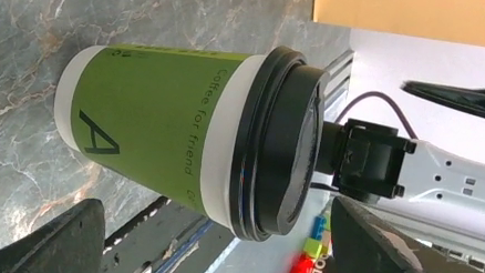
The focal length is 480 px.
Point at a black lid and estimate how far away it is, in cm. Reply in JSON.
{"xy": [284, 113], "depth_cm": 18.9}
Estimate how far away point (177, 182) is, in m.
0.21
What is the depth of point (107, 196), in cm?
30.6
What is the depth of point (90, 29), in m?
0.25
